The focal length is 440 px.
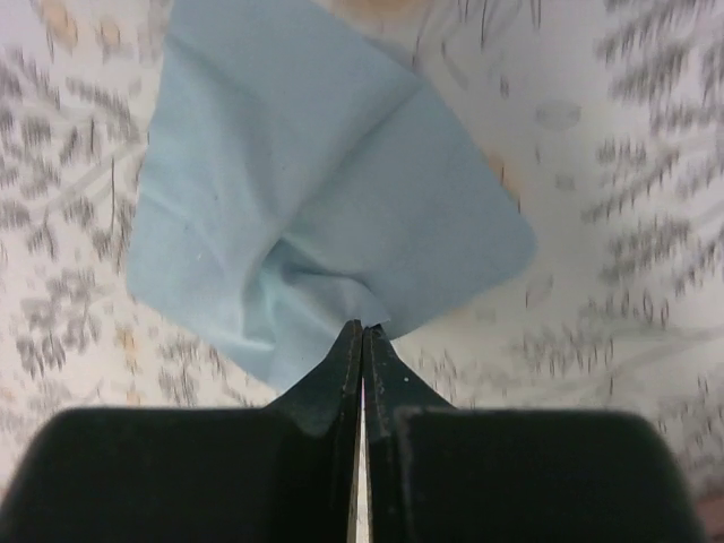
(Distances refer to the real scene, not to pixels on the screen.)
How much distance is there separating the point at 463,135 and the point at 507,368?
0.079 metres

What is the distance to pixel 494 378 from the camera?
0.153 metres

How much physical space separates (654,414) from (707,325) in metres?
0.036

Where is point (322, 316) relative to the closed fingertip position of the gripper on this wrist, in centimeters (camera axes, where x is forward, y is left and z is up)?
(0.3, 1.3, 0.6)

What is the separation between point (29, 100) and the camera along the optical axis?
0.512 feet

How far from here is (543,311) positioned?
136mm

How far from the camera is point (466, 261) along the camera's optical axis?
0.135m

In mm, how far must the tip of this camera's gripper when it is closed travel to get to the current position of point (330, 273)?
23

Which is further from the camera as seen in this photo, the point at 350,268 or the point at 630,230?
the point at 350,268

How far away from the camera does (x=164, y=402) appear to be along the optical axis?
8.67 inches

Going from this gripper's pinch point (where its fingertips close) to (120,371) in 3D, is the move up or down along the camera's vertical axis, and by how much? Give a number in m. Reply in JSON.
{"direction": "down", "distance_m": 0.028}

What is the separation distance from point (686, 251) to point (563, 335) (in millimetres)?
40

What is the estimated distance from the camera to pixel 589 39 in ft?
0.329

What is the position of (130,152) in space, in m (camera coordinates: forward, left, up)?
(0.154, 0.082, 0.043)

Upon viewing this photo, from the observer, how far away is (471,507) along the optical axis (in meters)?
0.029

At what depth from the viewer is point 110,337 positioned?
0.683ft

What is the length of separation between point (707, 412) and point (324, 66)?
0.154 meters

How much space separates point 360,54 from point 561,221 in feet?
0.230

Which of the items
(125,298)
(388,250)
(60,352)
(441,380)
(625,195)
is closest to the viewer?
(625,195)

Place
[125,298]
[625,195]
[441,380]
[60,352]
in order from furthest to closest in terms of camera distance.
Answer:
[60,352] → [125,298] → [441,380] → [625,195]

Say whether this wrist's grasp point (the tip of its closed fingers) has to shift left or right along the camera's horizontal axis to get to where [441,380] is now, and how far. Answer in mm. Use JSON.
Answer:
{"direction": "right", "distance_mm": 29}

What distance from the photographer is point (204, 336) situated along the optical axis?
0.185 meters

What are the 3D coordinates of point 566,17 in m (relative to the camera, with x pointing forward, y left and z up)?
(0.100, -0.046, 0.059)

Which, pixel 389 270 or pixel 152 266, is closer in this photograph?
pixel 389 270

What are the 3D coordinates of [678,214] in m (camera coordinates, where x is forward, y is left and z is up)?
(0.112, -0.080, 0.016)

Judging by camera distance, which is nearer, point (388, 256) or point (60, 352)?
point (388, 256)

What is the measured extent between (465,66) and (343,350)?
0.256ft
